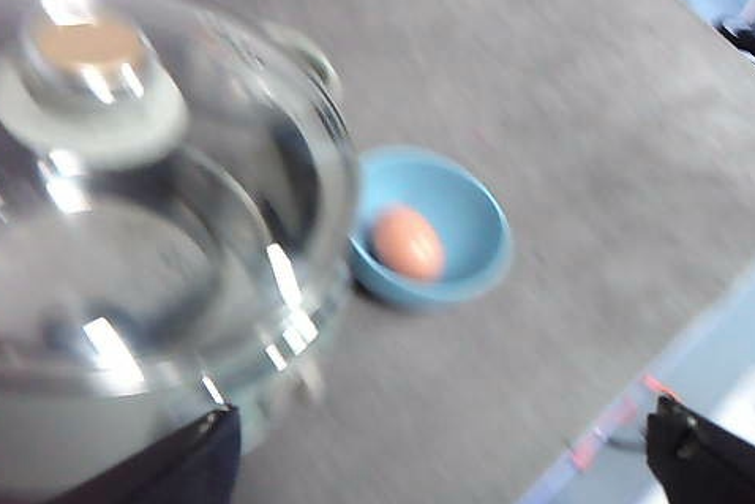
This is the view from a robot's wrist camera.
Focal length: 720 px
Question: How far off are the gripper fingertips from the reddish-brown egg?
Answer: 35.1 centimeters.

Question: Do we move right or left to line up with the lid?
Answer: Left.

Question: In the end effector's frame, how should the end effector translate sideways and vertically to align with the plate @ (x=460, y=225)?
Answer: Right: 1.0 centimeters, down: 7.2 centimeters.

